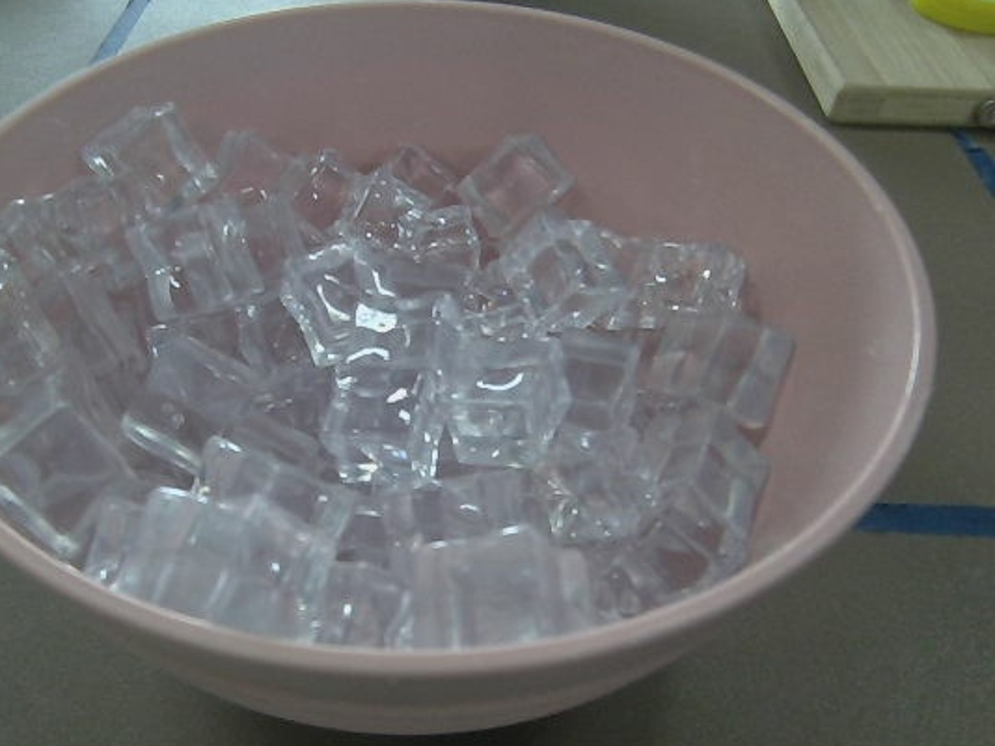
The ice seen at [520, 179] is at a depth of twenty-five centimetres.
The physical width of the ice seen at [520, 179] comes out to three centimetres.
